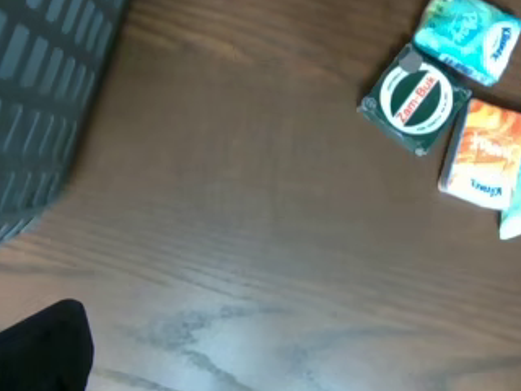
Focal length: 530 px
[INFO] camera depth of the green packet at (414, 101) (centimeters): 40.3
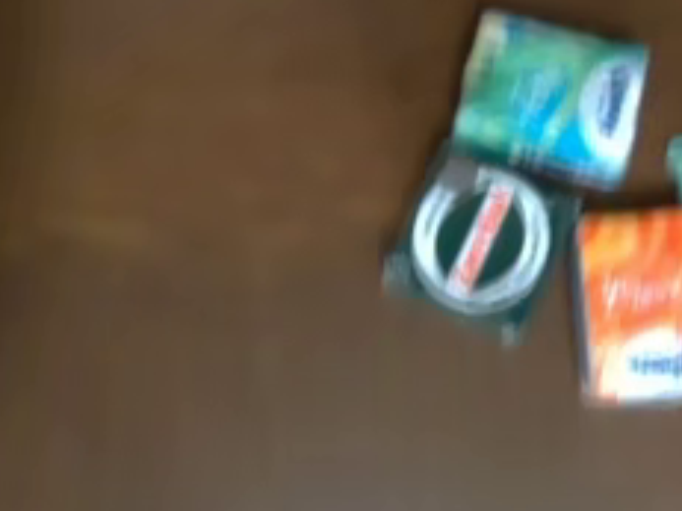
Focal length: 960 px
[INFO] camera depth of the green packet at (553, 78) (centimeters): 39.2
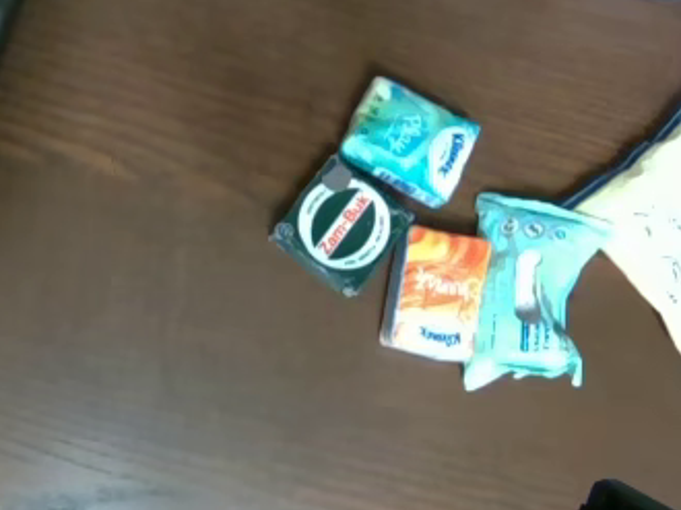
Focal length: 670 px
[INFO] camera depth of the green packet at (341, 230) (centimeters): 40.3
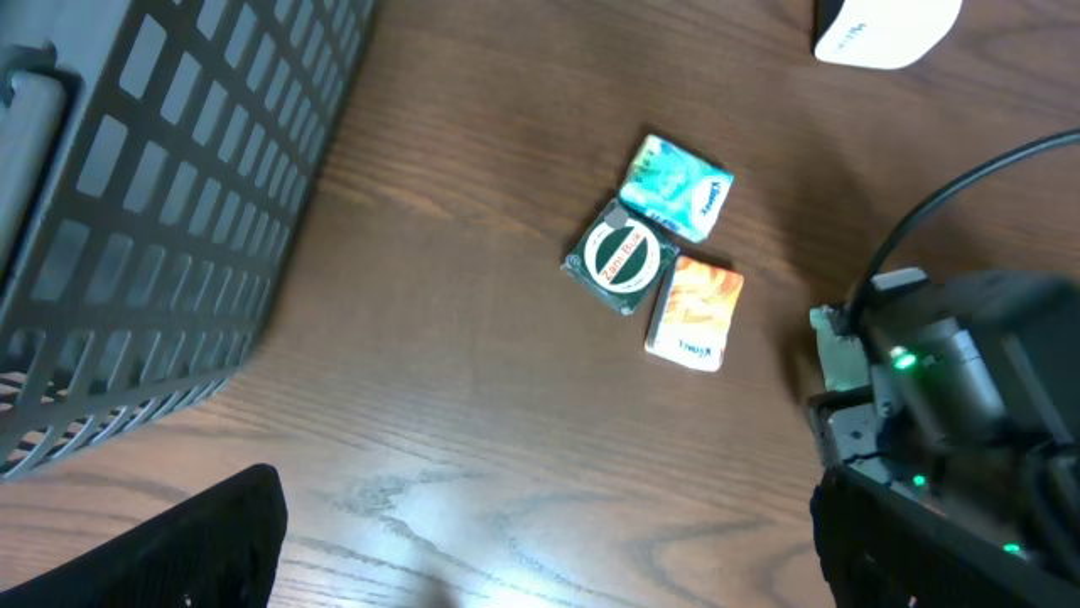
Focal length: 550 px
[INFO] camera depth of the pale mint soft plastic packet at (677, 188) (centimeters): 40.1
